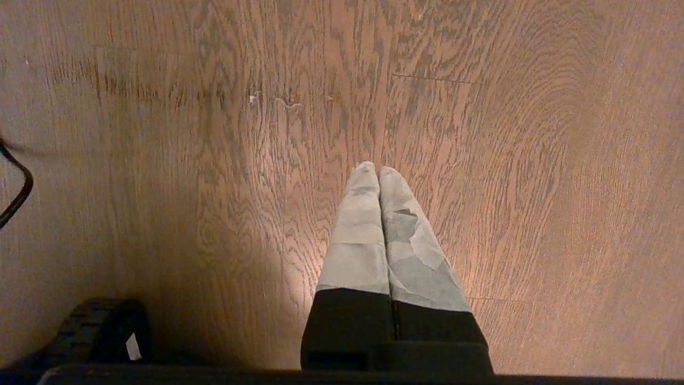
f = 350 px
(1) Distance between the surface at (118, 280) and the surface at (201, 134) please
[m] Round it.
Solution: 0.28 m
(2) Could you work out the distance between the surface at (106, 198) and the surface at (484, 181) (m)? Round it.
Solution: 0.55 m
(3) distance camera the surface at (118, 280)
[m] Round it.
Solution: 0.54 m
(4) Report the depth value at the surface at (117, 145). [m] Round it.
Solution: 0.47 m
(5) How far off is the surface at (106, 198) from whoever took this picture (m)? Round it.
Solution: 0.50 m
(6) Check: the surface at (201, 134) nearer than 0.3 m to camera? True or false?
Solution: false
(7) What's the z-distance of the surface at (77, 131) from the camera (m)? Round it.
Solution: 0.47 m
